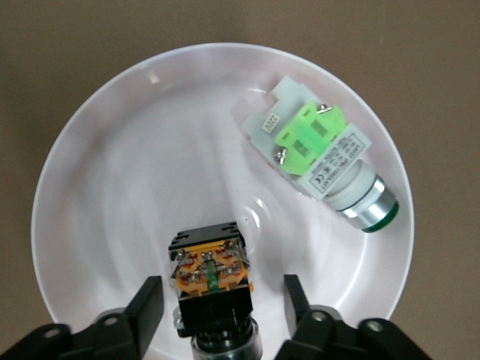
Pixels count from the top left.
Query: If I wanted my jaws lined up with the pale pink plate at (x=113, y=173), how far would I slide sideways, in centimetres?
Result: Left by 5.4 centimetres
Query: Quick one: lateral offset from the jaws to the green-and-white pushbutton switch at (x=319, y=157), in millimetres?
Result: Right by 44 millimetres
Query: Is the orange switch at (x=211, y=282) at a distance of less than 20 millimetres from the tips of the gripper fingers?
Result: No
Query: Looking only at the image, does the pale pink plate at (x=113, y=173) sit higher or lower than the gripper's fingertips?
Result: Higher
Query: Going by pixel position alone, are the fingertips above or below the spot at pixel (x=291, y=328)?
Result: Above
